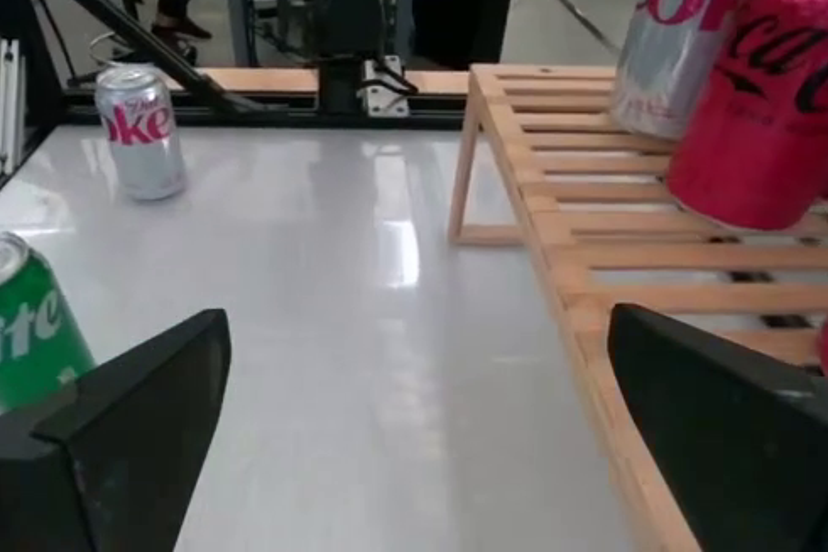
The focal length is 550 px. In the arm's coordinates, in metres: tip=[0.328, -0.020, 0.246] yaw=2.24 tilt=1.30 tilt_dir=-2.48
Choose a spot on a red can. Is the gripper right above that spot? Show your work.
Red can: at (820, 39)
Where the gripper would land: below the picture
Error right in the picture ≈ 0.163 m
Error up in the picture ≈ 0.140 m
Picture right, in the arm's axes = (cos(yaw), sin(yaw)) = (cos(2.24), sin(2.24)) = (-0.620, 0.784)
Picture up, in the arm's axes = (-sin(yaw), cos(yaw)) = (-0.784, -0.620)
Move = error right · picture right + error up · picture up = 0.163 · (-0.620, 0.784) + 0.140 · (-0.784, -0.620) = (-0.211, 0.041) m
New position = tip + move = (0.328, -0.020) + (-0.211, 0.041) = (0.117, 0.021) m
Length of the move = √((-0.211)² + 0.041²) = 0.215 m
Lined up (within 0.02 m)? 0.215 ≥ 0.02, so no
